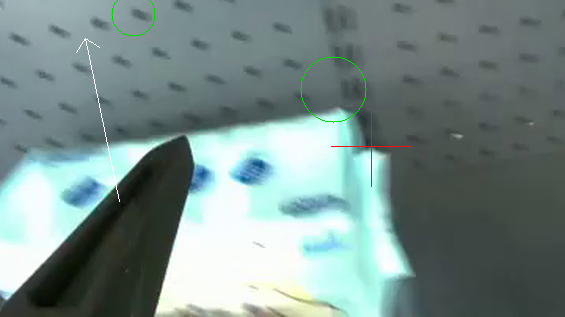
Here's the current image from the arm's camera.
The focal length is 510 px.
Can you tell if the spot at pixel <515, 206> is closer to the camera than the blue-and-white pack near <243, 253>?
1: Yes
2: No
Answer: 2: No
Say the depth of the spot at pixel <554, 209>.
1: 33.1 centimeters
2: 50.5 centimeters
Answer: 1: 33.1 centimeters
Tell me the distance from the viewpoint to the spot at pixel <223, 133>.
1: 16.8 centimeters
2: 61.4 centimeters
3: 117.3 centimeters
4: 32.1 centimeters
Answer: 4: 32.1 centimeters
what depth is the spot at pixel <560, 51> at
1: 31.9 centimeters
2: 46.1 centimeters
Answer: 1: 31.9 centimeters
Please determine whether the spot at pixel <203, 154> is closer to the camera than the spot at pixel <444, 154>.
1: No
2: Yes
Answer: 2: Yes
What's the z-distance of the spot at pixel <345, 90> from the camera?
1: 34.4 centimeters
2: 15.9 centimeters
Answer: 1: 34.4 centimeters
